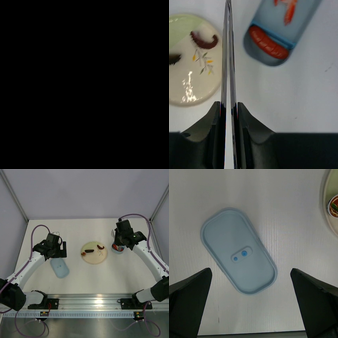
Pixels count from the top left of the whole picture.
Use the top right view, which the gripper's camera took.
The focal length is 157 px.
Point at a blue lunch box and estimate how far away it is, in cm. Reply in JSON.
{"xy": [309, 12], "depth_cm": 32.3}
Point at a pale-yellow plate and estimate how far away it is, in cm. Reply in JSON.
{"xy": [177, 93], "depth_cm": 36.8}
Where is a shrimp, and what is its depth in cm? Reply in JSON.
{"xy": [286, 2], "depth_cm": 31.4}
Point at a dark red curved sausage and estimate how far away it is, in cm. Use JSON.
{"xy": [206, 45], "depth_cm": 33.6}
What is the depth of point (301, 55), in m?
0.335
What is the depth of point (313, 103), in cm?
34.5
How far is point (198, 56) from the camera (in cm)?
35.1
